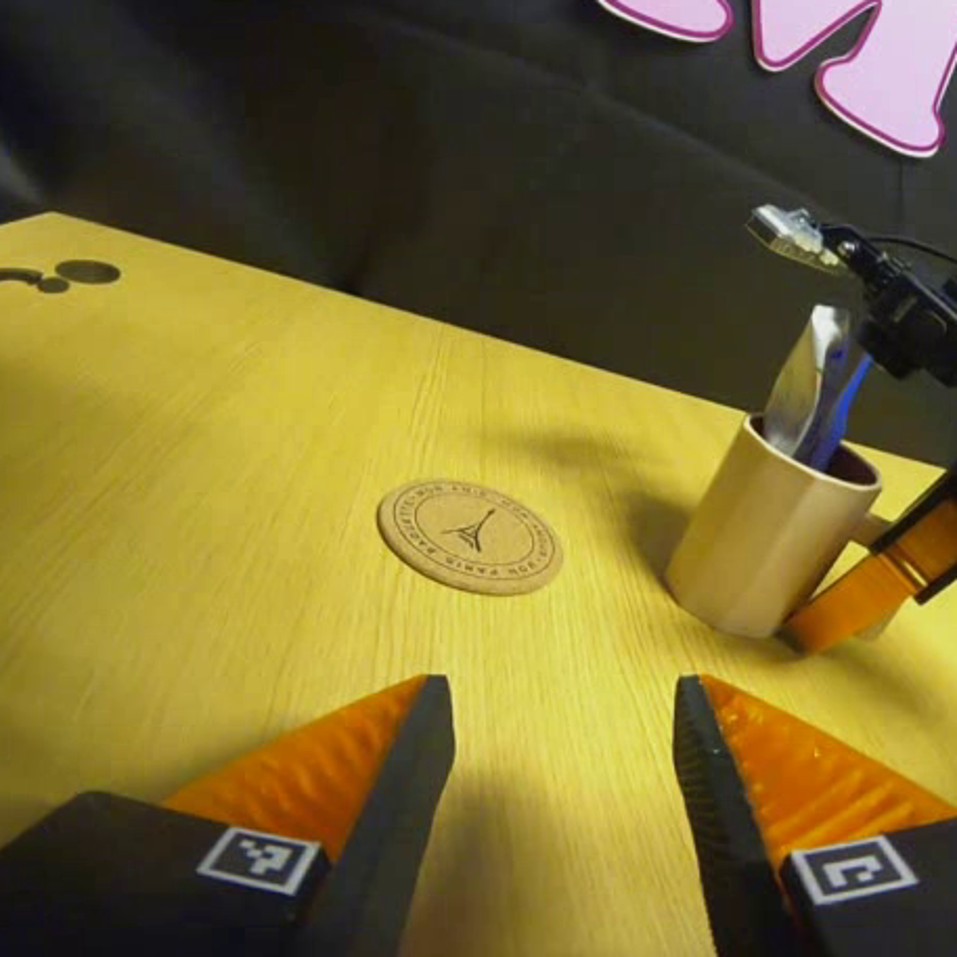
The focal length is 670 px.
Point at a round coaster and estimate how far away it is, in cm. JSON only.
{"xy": [468, 537], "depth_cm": 30.0}
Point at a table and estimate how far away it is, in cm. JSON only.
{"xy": [36, 501], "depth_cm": 19.3}
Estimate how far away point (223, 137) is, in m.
0.450
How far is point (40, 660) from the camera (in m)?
0.137
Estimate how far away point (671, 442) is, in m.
0.521
